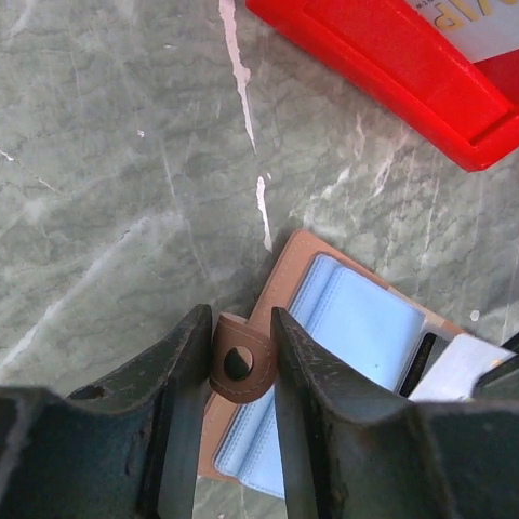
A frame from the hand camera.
Looking at the image, how far left or right of the fingertips is the white credit card @ <487, 29>?
A. left: 7.6 cm
B. right: 7.6 cm
Answer:
B.
Would a 3 cm advance of the TCP along its approach vector fall short of the white credit card @ <487, 29>?
A. Yes
B. No
Answer:
A.
